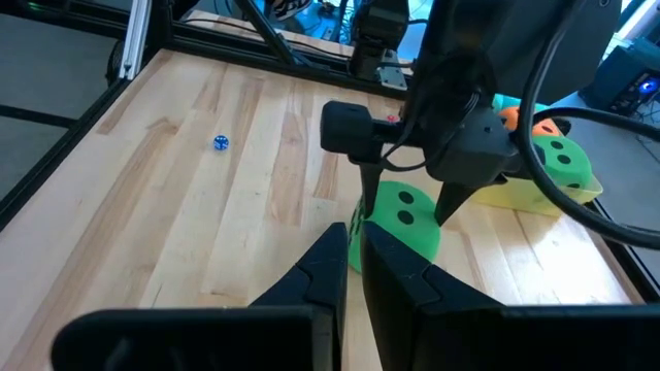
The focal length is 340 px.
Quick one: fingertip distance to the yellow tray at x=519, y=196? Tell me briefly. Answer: Looks like 43.9 cm.
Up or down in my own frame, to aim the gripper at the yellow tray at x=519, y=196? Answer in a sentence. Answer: It's down.
